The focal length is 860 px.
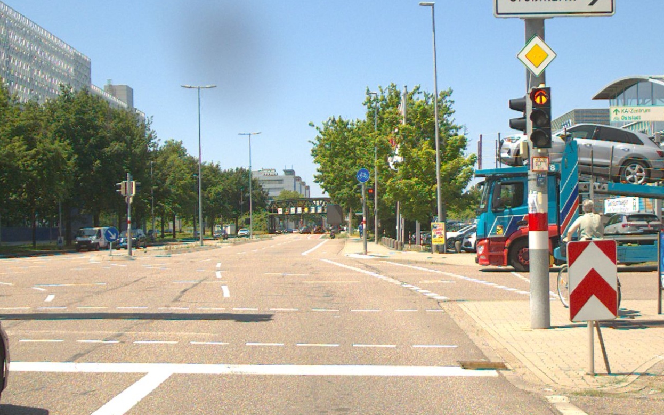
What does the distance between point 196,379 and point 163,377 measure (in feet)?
1.18

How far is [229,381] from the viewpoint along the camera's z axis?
27.1 ft

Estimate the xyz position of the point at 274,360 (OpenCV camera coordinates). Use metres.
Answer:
(-0.62, 1.59, 9.38)

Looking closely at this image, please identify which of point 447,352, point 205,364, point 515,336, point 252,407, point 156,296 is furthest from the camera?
point 156,296

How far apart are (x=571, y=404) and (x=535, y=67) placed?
19.4ft

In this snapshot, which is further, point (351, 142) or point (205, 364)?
point (351, 142)

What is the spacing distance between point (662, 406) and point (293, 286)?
13611 mm

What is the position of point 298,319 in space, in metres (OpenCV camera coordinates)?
(-0.51, 1.65, 13.34)

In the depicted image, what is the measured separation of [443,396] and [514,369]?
151cm

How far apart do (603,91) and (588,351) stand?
6298 centimetres

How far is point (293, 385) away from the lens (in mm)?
8068

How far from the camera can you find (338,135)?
72143mm

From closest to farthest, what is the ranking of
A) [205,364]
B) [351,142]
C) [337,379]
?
[337,379], [205,364], [351,142]

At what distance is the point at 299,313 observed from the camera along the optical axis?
14.1 metres

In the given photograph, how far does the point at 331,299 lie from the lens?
1650cm

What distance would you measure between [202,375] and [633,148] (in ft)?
60.6

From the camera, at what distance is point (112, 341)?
425 inches

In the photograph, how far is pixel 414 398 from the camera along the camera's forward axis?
24.2 feet

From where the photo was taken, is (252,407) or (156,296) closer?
(252,407)

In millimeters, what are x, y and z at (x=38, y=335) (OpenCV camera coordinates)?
(-3829, 1596, 11457)

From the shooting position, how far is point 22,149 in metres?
71.7

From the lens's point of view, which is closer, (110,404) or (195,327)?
(110,404)

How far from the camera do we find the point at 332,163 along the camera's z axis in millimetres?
72161
